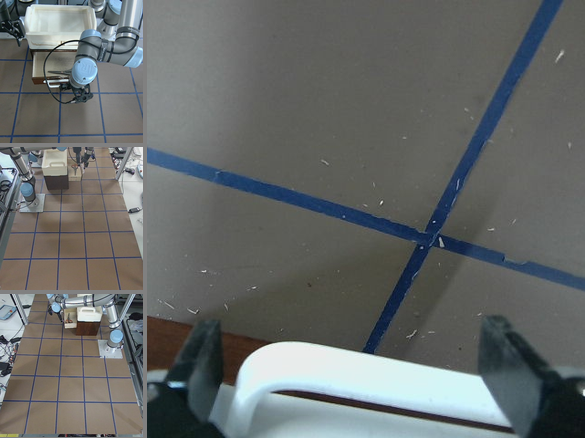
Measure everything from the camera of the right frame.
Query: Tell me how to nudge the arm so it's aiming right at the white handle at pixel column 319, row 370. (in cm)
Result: 1.1 to the left, 1.5 down
